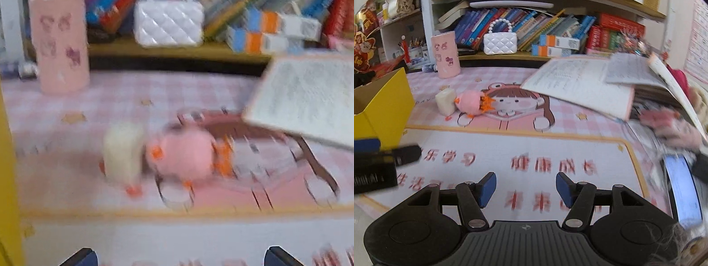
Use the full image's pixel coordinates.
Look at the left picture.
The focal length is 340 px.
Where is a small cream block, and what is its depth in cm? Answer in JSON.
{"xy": [123, 159], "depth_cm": 33.2}
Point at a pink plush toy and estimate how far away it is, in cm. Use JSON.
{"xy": [181, 155], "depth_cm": 33.8}
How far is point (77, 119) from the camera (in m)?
0.46
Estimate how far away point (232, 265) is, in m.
0.28
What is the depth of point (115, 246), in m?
0.29
